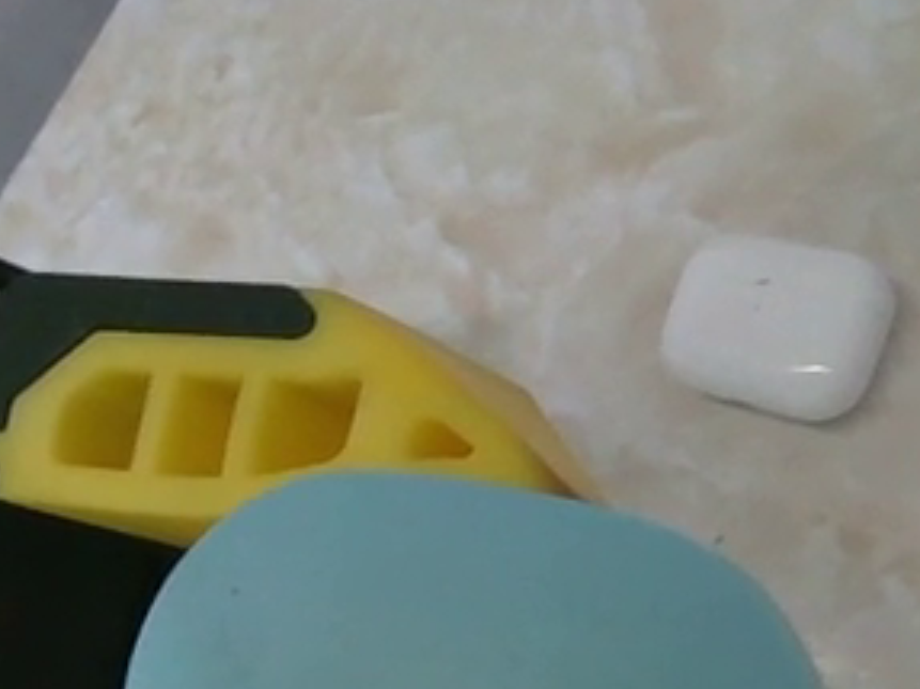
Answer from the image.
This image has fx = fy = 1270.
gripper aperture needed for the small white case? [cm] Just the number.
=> 5.7
